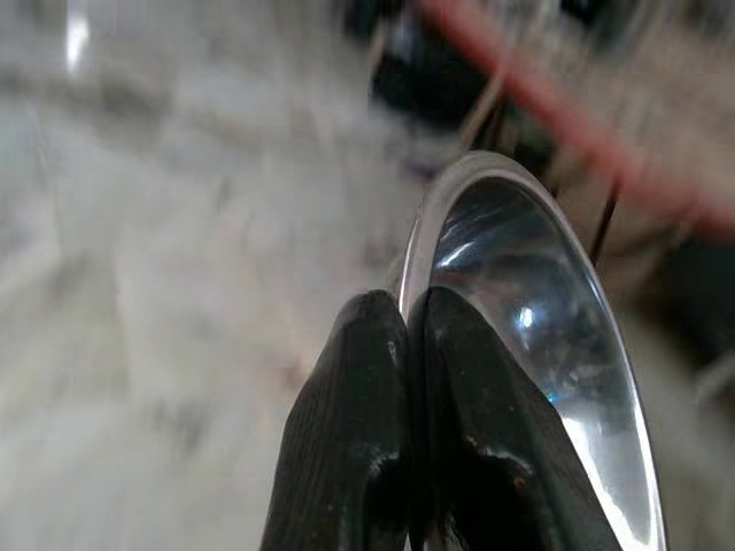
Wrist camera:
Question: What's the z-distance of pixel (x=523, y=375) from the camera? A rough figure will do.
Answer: roughly 0.07 metres

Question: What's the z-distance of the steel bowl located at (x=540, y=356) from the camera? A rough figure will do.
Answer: roughly 0.20 metres

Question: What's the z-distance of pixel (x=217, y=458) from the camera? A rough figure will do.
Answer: roughly 0.82 metres

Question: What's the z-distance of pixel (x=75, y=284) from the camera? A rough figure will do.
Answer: roughly 0.93 metres

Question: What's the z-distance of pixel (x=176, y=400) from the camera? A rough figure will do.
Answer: roughly 0.85 metres

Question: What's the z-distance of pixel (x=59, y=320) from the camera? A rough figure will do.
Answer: roughly 0.86 metres

